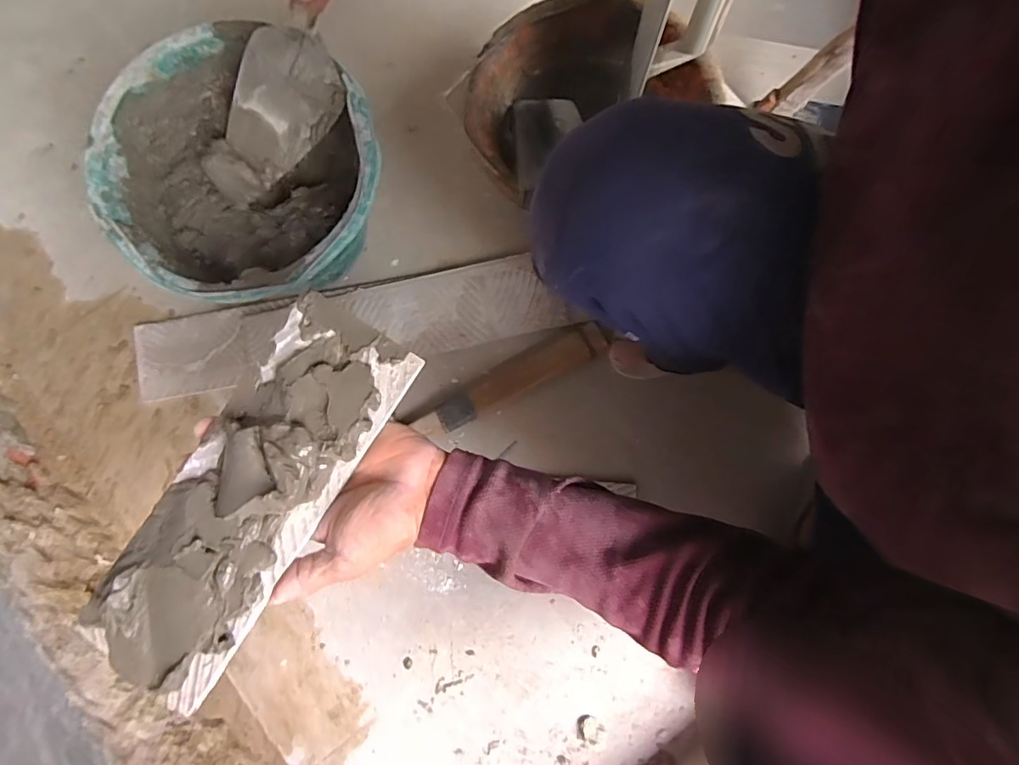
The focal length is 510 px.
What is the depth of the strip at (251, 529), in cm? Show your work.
Edges: (363, 323), (126, 682)
Actual size parallel to the image plane ≈ 26.2 cm
Apparent size = √((363 - 126)² + (682 - 323)²) = 430 px
Distance = focal length × actual size / apparent size = 510 × 26.2 / 430 = 31.1 cm
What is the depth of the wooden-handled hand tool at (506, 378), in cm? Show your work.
Edges: (411, 428), (605, 331)
Actual size parallel to the image plane ≈ 26.5 cm
Apparent size = √((605 - 411)² + (428 - 331)²) = 217 px
Distance = focal length × actual size / apparent size = 510 × 26.5 / 217 = 62.3 cm
